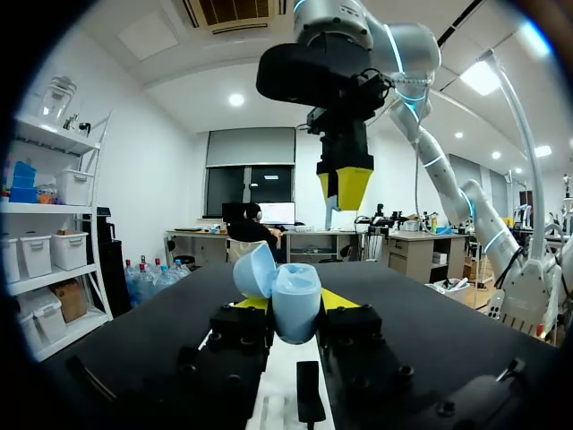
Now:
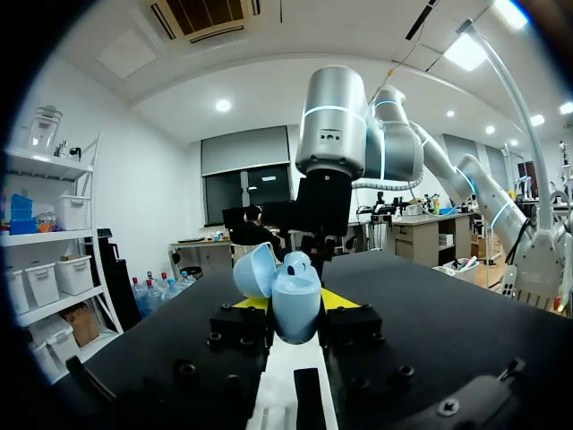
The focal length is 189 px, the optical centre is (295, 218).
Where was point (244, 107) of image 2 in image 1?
[257, 105]
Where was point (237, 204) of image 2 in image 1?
[238, 199]
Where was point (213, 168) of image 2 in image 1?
[218, 161]
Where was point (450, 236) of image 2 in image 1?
[444, 256]
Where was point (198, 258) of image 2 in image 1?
[192, 248]
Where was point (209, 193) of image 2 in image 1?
[211, 185]
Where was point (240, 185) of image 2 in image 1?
[243, 181]
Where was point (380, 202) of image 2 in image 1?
[379, 214]
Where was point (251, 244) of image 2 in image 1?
[247, 240]
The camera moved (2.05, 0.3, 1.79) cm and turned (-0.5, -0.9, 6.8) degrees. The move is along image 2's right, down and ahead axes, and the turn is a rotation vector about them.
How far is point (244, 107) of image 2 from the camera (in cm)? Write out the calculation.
In image 1: (257, 105)
Lens distortion: too large to triangulate
Estimated depth: about 219.4 cm
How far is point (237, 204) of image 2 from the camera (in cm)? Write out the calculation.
In image 1: (238, 199)
Lens distortion: small
Without the rotation = (238, 199) rotated by (0.5, 0.9, -6.8) degrees = (239, 204)
Shift in x = 239 - 237 = 2 px, too small to triangulate
Estimated depth: about 300.9 cm
